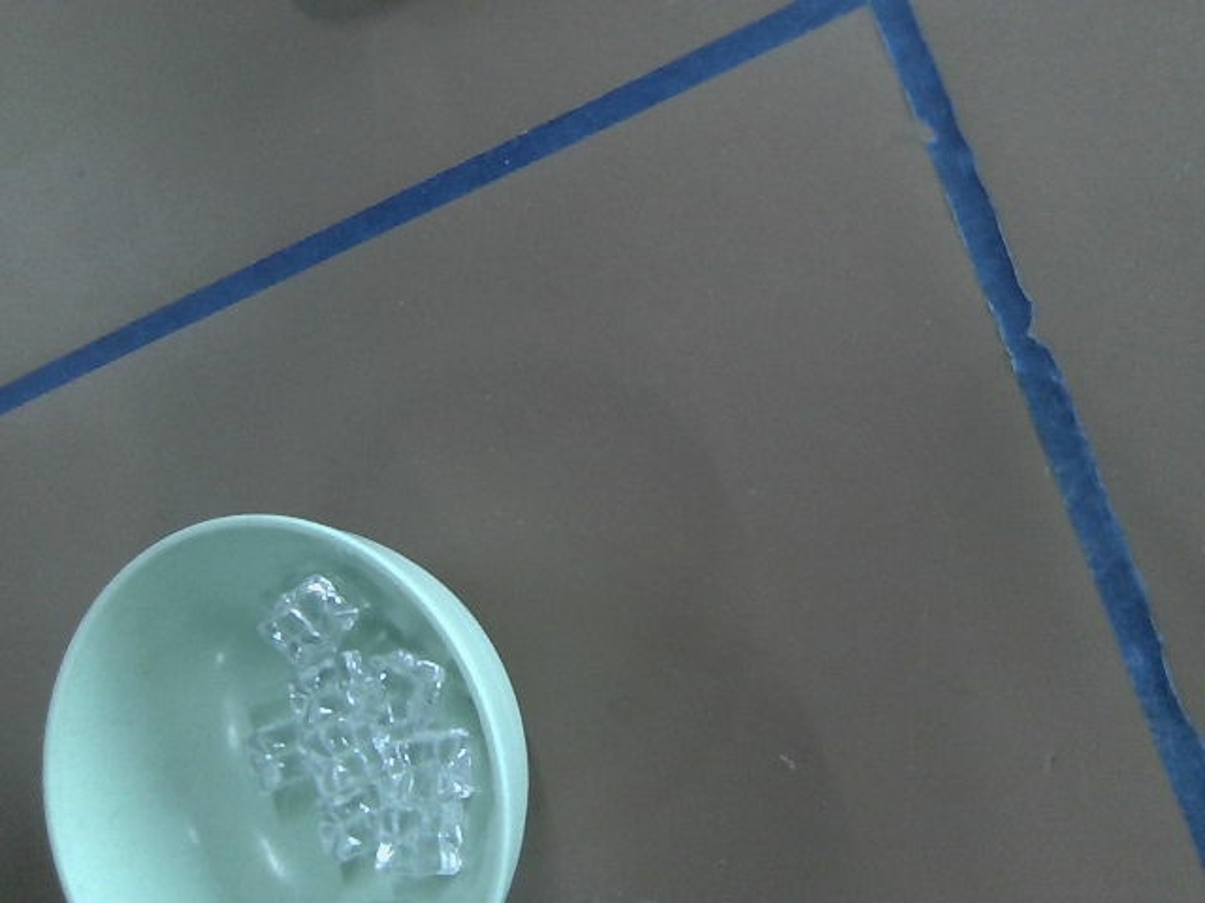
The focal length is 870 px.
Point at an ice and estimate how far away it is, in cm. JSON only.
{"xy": [307, 621], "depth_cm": 25.9}
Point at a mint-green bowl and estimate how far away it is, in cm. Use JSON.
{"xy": [160, 817], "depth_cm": 25.5}
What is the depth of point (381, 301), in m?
0.276
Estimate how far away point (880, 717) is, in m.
0.227
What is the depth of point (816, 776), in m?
0.231
